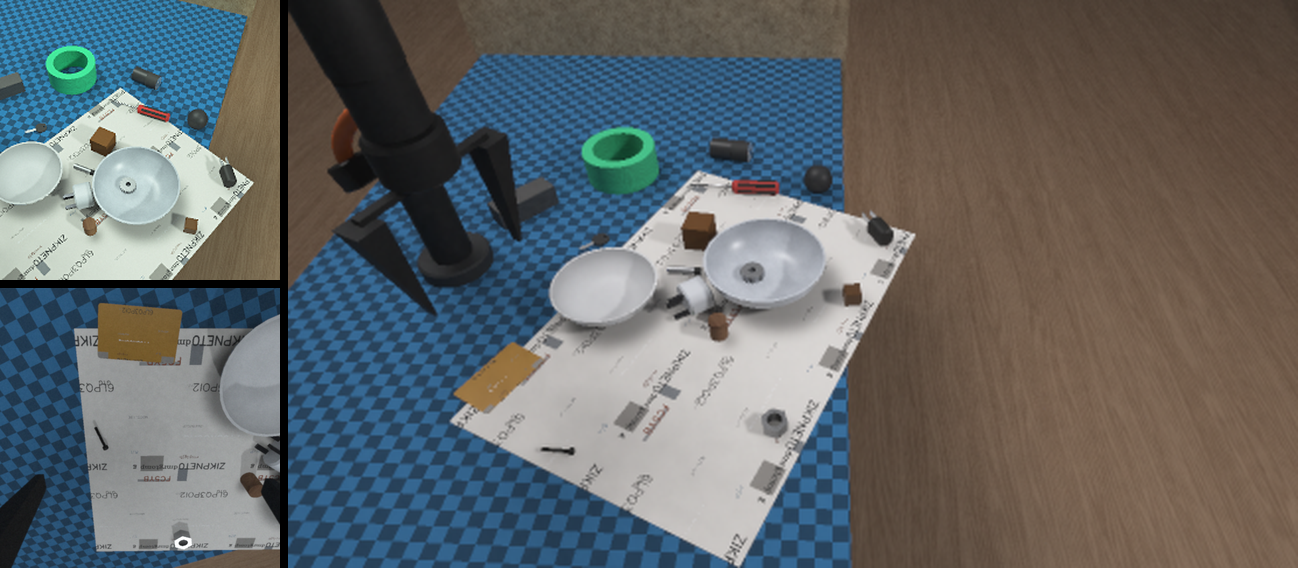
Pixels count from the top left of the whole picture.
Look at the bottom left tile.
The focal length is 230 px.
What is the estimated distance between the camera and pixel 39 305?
0.758 feet

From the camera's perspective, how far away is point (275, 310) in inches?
9.62

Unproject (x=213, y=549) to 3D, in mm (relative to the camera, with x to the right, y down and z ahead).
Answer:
(127, 210, 405)

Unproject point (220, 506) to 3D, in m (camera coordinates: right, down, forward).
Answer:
(0.123, 0.121, 0.361)

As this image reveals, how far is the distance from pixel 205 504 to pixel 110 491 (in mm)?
146

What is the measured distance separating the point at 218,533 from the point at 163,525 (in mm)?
95

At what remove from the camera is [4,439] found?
29.6cm

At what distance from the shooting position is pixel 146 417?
290mm

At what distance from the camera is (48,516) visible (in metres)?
0.358

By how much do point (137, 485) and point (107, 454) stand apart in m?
0.067

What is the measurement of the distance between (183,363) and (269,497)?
0.190 metres

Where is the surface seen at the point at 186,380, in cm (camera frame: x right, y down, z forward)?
(5.4, -5.5, 27.1)

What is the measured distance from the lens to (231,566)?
159.9 cm

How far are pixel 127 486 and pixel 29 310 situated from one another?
0.813 ft

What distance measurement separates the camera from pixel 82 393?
0.894 feet

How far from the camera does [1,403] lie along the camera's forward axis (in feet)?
0.900

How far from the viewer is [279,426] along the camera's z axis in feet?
0.900
